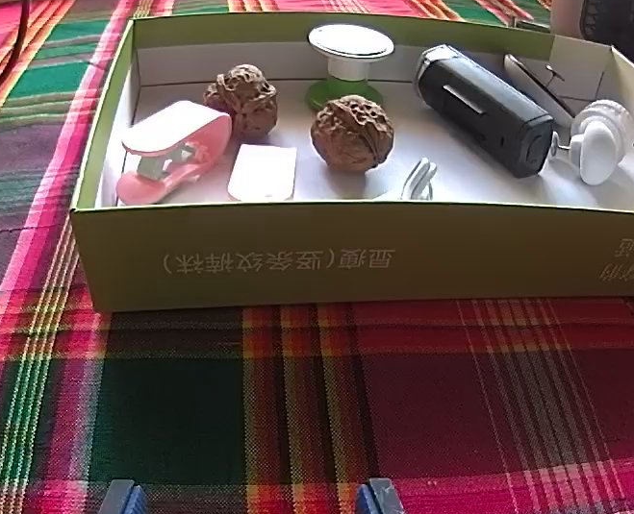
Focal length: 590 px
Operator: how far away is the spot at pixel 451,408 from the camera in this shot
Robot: 14.4cm
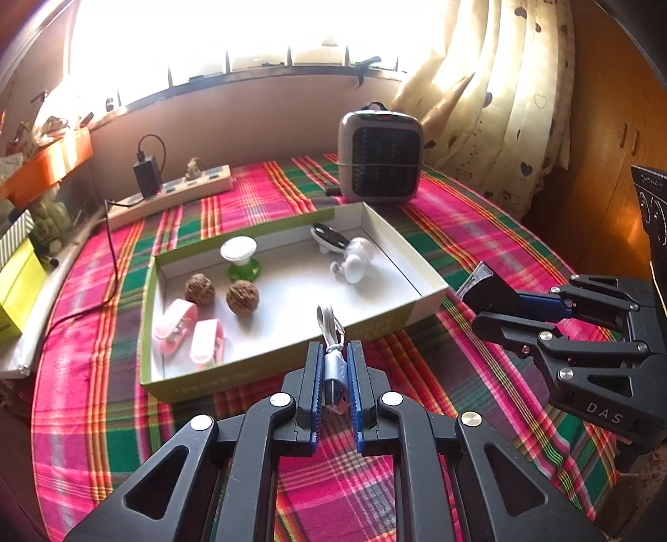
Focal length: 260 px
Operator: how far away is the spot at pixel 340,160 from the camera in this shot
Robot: 31.2cm
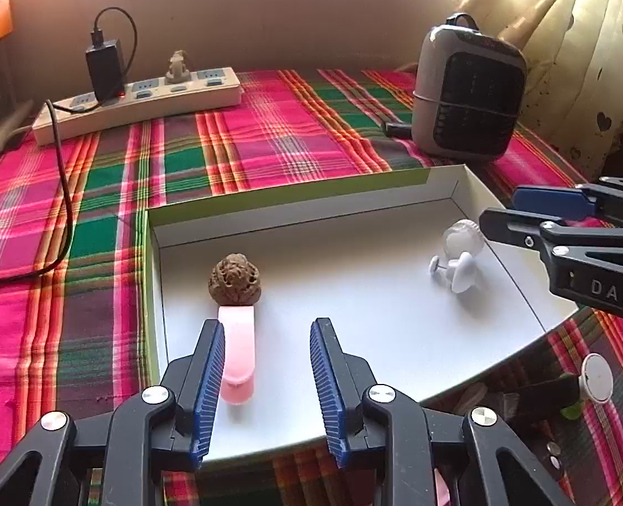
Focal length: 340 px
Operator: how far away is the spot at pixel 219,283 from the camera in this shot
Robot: 17.1cm
